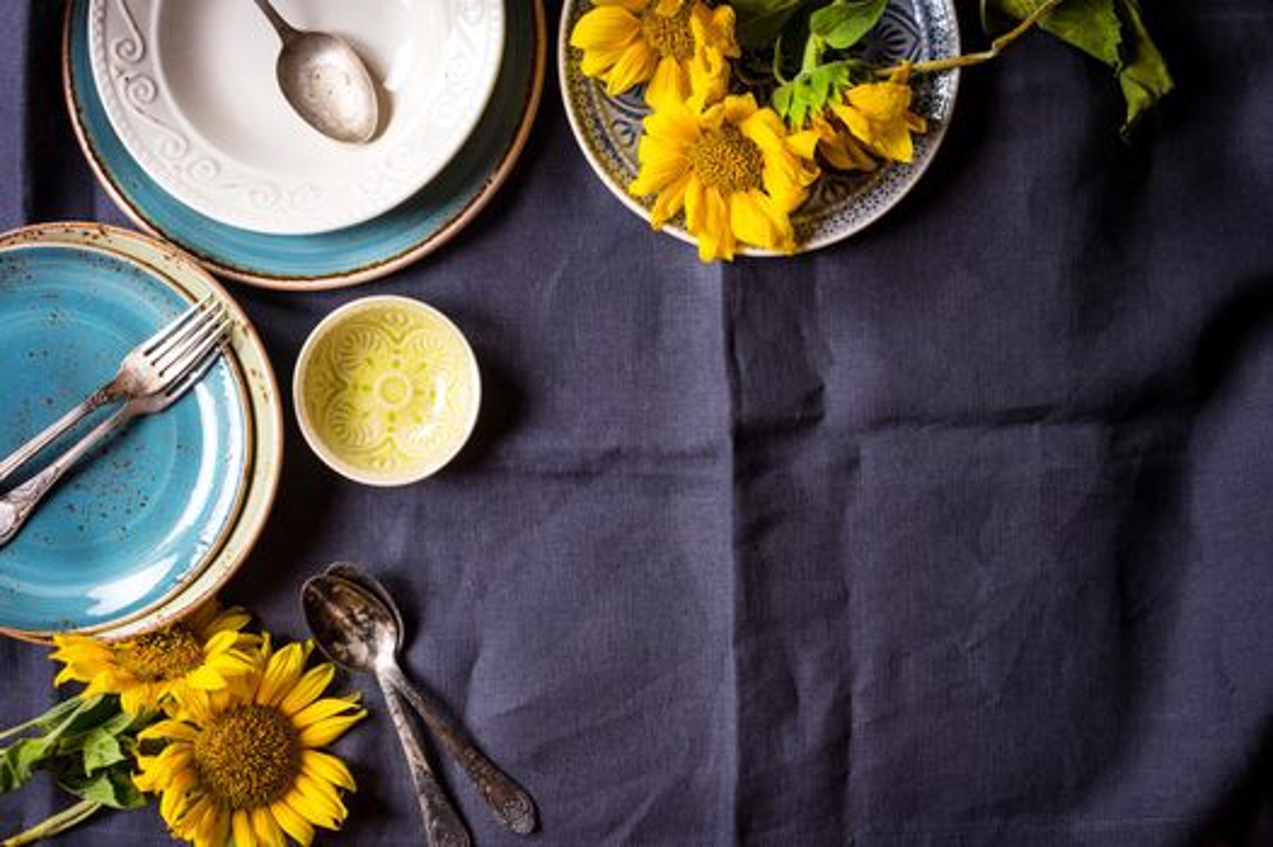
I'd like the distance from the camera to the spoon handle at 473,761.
~107.3 cm
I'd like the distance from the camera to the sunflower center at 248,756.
~104.6 cm
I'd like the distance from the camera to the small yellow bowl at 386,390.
~107.6 cm
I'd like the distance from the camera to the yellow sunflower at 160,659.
~104.7 cm
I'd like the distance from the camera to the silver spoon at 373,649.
~107.1 cm
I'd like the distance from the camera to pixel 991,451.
~107.7 cm
